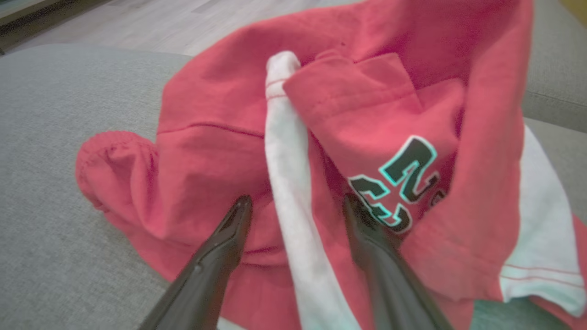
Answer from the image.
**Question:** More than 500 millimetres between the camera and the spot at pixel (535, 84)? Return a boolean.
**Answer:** False

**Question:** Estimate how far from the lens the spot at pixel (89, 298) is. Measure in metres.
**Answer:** Around 0.10 metres

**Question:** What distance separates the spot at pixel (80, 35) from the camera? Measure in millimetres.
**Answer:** Around 1246 millimetres

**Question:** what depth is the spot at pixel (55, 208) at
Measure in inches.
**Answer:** Around 5 inches

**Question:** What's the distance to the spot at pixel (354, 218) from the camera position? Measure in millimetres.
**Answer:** Around 89 millimetres

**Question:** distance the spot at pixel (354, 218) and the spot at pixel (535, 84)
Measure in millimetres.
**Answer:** Around 379 millimetres

